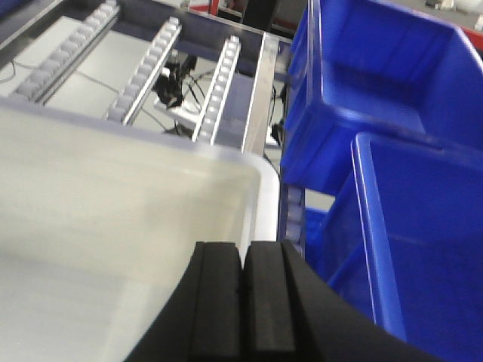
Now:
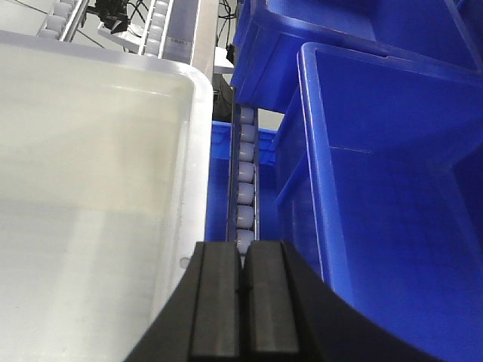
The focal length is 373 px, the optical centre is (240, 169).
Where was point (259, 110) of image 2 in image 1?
[306, 190]
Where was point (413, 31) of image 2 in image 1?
[463, 124]
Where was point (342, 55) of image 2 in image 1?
[396, 146]
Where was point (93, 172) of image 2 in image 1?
[149, 247]
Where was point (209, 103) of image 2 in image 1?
[275, 194]
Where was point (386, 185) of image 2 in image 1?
[441, 281]
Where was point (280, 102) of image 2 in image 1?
[330, 185]
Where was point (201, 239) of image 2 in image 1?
hidden
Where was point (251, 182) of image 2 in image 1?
hidden
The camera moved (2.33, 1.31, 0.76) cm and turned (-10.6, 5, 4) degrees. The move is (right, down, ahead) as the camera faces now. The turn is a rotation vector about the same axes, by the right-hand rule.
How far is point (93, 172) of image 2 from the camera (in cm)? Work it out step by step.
Match in image 1: (149, 247)
Lens distortion: small
With the camera's turn undone = (149, 247) rotated by (10.6, -5, -4) degrees = (119, 185)
Shift in x = 119 − 93 = 26 px
Pixels from centre = 119 − 240 = -121 px
Depth = (focal length × move right − pixels from centre × move ahead) ÷ shift = (373 × 2.33 − (-121) × 0.76) ÷ 26 = (869.09 − (-91.96)) ÷ 26 = 961.05 ÷ 26 = 37.0 cm
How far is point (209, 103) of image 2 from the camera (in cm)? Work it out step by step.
Match in image 1: (275, 194)
Lens distortion: small
With the camera's turn undone = (275, 194) rotated by (10.6, -5, -4) degrees = (242, 123)
Shift in x = 242 − 209 = 33 px
Pixels from centre = 242 − 240 = 2 px
Depth = (focal length × move right − pixels from centre × move ahead) ÷ shift = (373 × 2.33 − 2 × 0.76) ÷ 33 = (869.09 − 1.52) ÷ 33 = 867.57 ÷ 33 = 26.3 cm
